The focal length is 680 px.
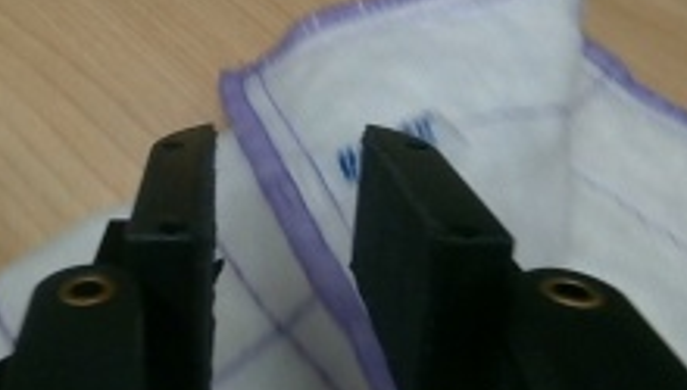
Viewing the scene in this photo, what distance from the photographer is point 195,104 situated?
0.592 ft

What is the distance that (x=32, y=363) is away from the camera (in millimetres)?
57

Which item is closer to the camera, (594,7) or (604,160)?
(604,160)

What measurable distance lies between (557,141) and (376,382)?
0.07 meters

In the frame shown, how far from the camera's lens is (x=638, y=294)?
6.75 inches

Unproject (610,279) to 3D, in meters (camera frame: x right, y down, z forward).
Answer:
(0.060, 0.019, 0.172)

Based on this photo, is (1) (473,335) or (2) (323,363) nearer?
(1) (473,335)

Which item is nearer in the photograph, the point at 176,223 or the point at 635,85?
the point at 176,223

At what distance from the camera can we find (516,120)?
0.548 ft

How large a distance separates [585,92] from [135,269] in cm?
16.6

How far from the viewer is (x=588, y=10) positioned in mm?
229

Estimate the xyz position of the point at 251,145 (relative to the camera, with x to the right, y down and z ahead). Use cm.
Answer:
(-2.2, -1.2, 16.0)

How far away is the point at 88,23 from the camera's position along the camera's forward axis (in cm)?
19.0

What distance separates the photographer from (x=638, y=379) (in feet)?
0.21

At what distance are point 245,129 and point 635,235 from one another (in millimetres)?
99

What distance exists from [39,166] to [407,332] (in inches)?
4.57

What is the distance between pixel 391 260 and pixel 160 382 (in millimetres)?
32

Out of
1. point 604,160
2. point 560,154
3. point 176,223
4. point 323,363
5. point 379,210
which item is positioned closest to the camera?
point 176,223

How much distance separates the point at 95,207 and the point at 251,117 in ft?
0.14

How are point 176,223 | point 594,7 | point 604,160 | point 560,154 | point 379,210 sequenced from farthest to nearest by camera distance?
point 594,7
point 604,160
point 560,154
point 379,210
point 176,223

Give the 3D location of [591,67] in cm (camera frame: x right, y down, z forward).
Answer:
(7.1, -3.8, 21.1)

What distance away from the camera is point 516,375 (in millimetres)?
73

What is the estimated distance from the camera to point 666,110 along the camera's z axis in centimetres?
20.7
